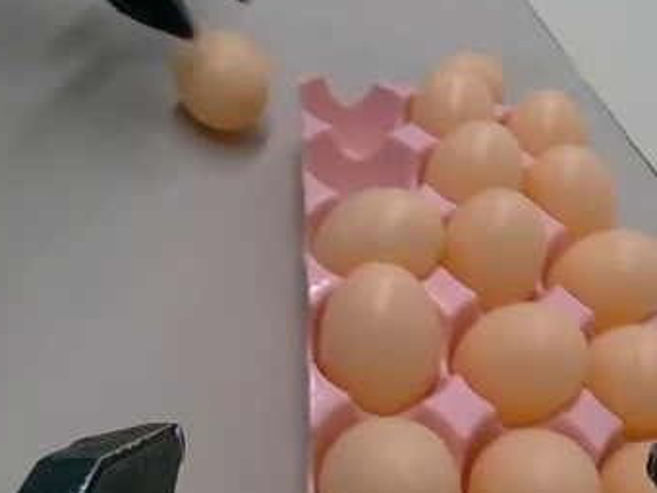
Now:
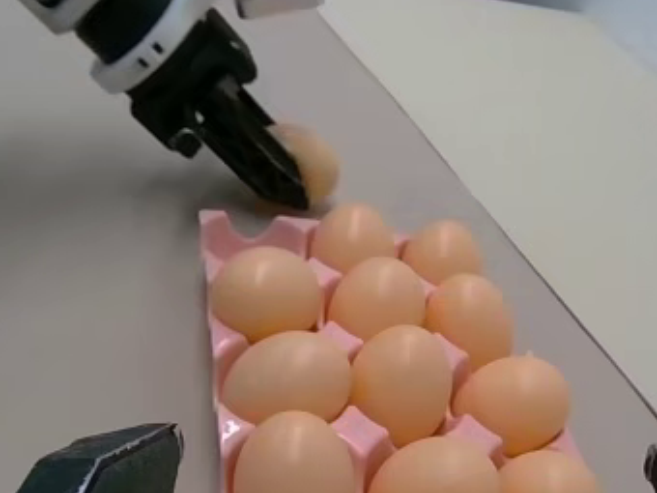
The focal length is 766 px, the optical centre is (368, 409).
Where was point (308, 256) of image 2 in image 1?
[406, 120]
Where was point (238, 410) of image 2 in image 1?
[328, 263]
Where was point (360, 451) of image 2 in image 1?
[448, 311]
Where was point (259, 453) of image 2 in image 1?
[347, 304]
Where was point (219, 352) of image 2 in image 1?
[311, 208]
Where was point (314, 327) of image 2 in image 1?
[408, 187]
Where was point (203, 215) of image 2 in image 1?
[302, 77]
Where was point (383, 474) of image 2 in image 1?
[469, 337]
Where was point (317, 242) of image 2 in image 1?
[417, 108]
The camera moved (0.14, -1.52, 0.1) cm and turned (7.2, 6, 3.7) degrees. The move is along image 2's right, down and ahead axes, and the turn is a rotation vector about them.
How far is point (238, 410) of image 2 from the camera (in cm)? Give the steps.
In image 1: (328, 263)
Lens distortion: small
Corrected for the turn = (328, 263) rotated by (-7.2, -6, -3.7) degrees = (242, 365)
Disparity in y = 365 - 410 = -45 px
Pixels from centre = 365 - 409 = -44 px
Depth = (focal length × move down - pixels from centre × move ahead) / disparity = (766 × (-1.52) - (-44) × 0.1) / (-45) = (-1164.32 - (-4.4)) / (-45) = -1159.92 / (-45) = 25.8 cm
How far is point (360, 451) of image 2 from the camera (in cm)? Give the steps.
In image 1: (448, 311)
Lens distortion: small
Corrected for the turn = (448, 311) rotated by (-7.2, -6, -3.7) degrees = (364, 406)
Disparity in y = 406 - 451 = -45 px
Pixels from centre = 406 - 409 = -3 px
Depth = (focal length × move down - pixels from centre × move ahead) / disparity = (766 × (-1.52) - (-3) × 0.1) / (-45) = (-1164.32 - (-0.3)) / (-45) = -1164.02 / (-45) = 25.9 cm
